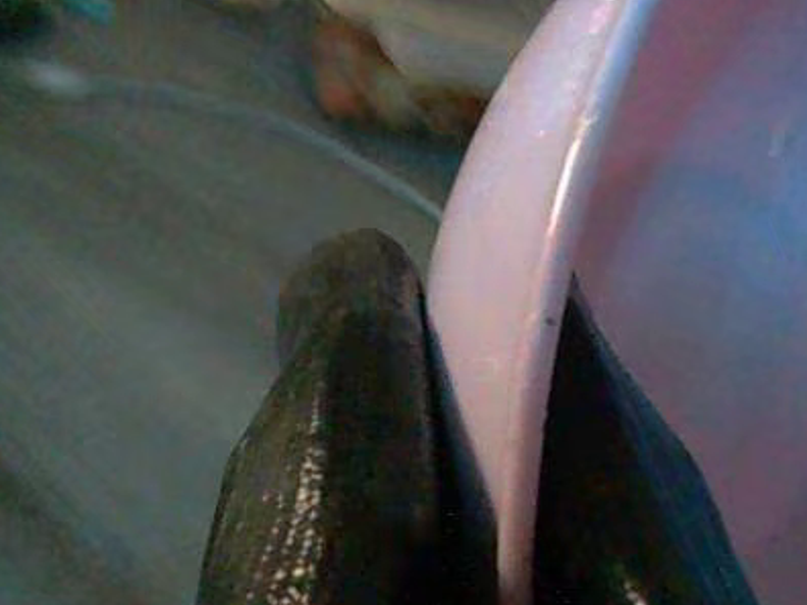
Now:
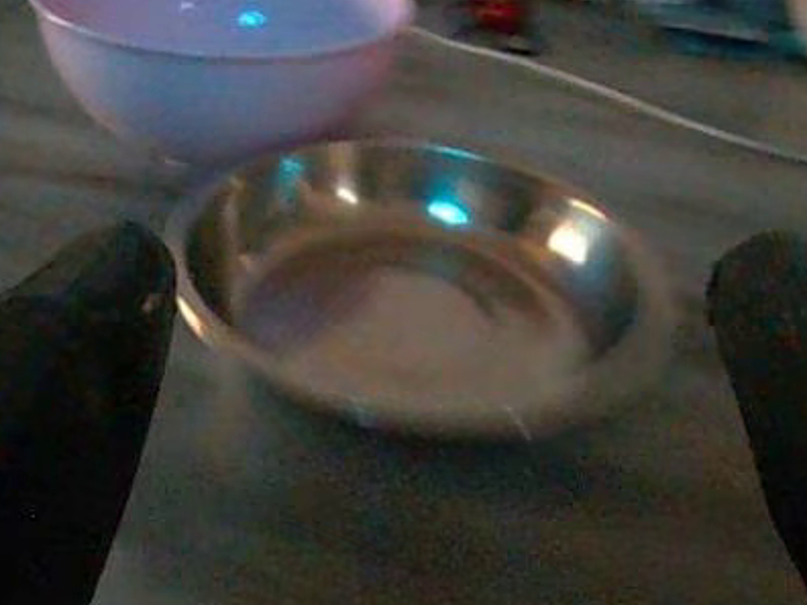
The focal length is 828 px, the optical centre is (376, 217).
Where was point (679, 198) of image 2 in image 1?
out of view
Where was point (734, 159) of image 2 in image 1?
out of view
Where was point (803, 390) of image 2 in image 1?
on the gripper
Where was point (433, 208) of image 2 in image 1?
out of view
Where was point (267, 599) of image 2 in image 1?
out of view
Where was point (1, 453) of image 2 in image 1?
on the gripper
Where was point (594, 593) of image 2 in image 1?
out of view
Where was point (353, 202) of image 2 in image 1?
out of view
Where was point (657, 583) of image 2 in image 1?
out of view
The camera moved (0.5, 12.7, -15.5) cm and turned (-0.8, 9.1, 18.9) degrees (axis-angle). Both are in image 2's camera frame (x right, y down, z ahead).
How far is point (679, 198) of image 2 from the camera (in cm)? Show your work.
Same point in image 1: out of view, so can't triangulate
Depth by eye ≈ 32.9 cm
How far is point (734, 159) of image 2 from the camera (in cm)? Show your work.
Same point in image 1: out of view, so can't triangulate
Depth by eye ≈ 36.7 cm
